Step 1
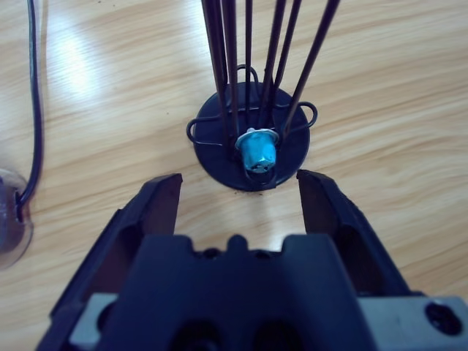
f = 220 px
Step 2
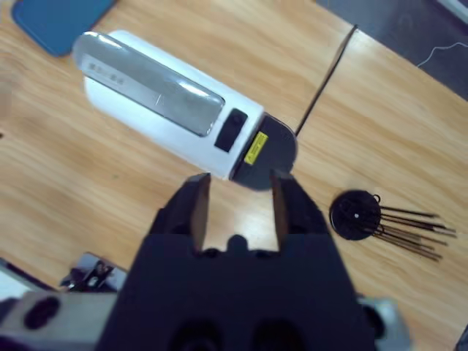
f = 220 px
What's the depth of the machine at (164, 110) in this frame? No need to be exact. 9 in from the camera.
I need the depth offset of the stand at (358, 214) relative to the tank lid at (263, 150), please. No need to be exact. Around 7 in, I think.
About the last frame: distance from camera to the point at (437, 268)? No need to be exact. The point at (437, 268) sits about 19 in away.
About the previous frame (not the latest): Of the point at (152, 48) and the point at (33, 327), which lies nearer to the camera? The point at (33, 327) is closer to the camera.
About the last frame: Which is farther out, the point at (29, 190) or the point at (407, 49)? The point at (407, 49), by depth.
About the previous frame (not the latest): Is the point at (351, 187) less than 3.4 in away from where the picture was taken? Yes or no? No.
